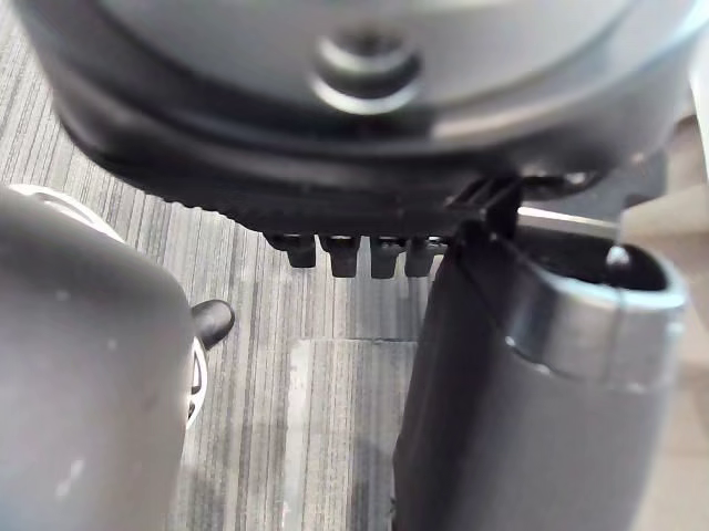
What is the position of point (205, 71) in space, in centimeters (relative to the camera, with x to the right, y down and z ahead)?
(-2.2, -2.8, 4.3)

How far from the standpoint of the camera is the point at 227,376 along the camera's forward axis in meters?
0.58

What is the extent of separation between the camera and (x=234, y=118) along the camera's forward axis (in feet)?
0.15

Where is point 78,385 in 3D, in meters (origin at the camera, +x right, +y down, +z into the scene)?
(-0.067, 0.024, 0.075)

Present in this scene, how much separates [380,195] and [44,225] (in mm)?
86

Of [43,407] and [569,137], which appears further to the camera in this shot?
[43,407]

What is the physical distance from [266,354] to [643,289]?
23.77 inches

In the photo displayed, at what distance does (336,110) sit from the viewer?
46mm

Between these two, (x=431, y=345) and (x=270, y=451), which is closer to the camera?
(x=431, y=345)

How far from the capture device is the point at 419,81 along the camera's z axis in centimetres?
4.4

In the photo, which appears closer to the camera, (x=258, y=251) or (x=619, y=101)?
(x=619, y=101)

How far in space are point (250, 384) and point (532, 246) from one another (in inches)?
23.98

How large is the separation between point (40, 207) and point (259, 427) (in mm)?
568

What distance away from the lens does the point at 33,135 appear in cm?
56.4

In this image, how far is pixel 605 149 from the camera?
0.164ft

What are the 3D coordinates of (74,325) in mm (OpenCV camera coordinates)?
(-64, 9, 71)

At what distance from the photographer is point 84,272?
0.249 feet

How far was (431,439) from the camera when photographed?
61 mm

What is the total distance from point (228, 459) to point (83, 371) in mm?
596

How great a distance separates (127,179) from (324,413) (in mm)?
602

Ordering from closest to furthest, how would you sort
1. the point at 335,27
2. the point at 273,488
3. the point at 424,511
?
1. the point at 335,27
2. the point at 424,511
3. the point at 273,488

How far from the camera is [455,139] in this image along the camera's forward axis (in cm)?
4.8

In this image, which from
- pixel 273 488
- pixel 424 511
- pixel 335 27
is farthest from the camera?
pixel 273 488
